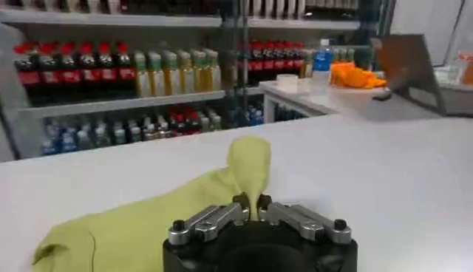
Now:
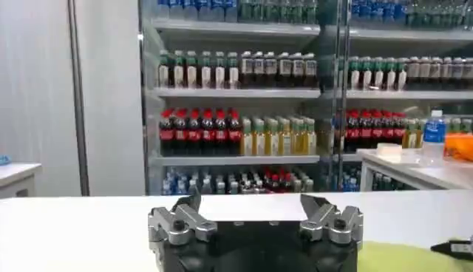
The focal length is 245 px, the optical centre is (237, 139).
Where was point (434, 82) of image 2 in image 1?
[328, 11]
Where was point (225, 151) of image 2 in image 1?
[118, 93]
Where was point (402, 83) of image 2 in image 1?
[302, 11]
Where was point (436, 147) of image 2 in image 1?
[323, 75]
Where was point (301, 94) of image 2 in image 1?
[202, 23]
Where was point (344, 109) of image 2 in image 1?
[246, 39]
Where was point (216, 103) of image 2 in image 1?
[100, 35]
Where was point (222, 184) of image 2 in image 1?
[122, 131]
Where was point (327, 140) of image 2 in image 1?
[231, 74]
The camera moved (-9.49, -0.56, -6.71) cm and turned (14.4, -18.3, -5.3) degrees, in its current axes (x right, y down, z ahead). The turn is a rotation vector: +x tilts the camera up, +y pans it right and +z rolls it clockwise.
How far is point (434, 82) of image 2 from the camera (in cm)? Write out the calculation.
Match in image 1: (328, 11)
Lens distortion: small
Without the rotation = (328, 11) rotated by (-14.4, 18.3, 5.3) degrees = (428, 79)
Shift in x = 428 - 434 = -6 px, too small to triangulate
Depth by eye ≈ 146.1 cm
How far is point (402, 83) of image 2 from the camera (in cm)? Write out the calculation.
Match in image 1: (302, 11)
Lens distortion: small
Without the rotation = (302, 11) rotated by (-14.4, 18.3, 5.3) degrees = (396, 79)
Shift in x = 396 - 402 = -6 px, too small to triangulate
Depth by eye ≈ 141.6 cm
